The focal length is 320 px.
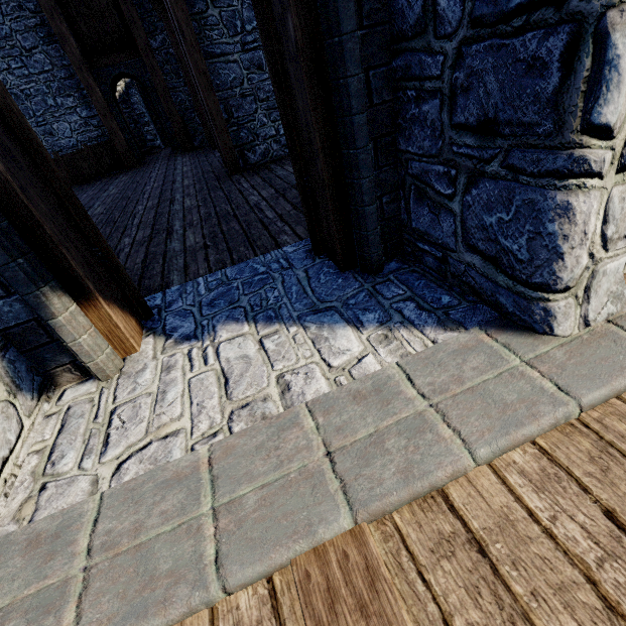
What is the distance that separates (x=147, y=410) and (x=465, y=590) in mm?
1740

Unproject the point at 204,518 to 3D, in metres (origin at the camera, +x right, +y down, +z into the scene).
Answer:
(-0.45, 0.85, 1.34)

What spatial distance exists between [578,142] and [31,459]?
3013mm

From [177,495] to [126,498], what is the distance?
0.86ft

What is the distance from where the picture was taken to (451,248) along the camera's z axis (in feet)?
6.75

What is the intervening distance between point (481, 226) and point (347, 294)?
986 mm

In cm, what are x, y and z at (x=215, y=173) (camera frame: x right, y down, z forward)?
(-227, -323, 750)

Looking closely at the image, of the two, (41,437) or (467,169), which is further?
(41,437)

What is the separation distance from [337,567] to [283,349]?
1.18 meters

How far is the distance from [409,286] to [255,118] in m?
6.10

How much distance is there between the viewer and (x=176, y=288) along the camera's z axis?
10.2ft

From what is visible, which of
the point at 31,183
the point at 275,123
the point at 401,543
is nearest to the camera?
the point at 401,543

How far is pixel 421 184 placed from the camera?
2.10 meters

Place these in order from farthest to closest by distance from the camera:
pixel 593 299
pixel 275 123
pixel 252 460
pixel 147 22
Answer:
pixel 147 22 > pixel 275 123 > pixel 593 299 > pixel 252 460

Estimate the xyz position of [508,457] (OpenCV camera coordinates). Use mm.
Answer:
(809, 596, 1333)

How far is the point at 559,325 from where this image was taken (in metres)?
1.63

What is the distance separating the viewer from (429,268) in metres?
2.41

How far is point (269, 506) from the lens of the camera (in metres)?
1.32

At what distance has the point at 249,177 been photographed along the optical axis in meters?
6.31

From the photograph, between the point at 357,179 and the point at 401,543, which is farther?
the point at 357,179

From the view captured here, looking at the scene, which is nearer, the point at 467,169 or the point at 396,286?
the point at 467,169

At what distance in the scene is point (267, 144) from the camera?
6986mm

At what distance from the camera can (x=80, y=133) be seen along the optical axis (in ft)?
36.8
